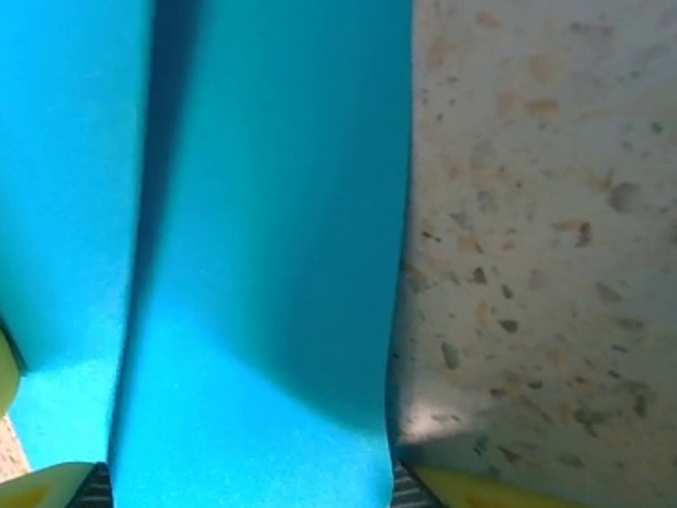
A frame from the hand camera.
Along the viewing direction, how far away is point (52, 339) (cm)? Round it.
13 centimetres
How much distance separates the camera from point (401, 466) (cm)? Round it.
9 centimetres
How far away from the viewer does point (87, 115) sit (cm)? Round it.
10 centimetres
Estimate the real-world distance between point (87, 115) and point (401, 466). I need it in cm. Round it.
6 centimetres
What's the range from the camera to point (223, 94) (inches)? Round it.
3 inches
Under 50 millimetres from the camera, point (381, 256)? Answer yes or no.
No
